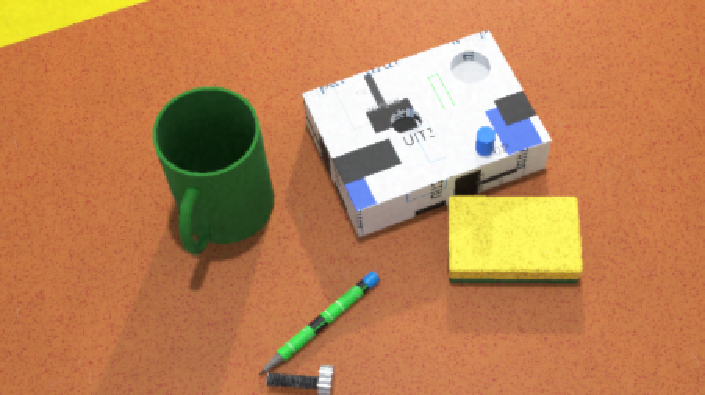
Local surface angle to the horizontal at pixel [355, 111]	0°
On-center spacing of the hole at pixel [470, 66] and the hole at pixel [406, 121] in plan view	8.1 cm
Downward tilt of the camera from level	60°
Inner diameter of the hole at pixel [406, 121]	2.8 cm
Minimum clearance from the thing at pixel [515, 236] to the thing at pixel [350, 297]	5.8 cm
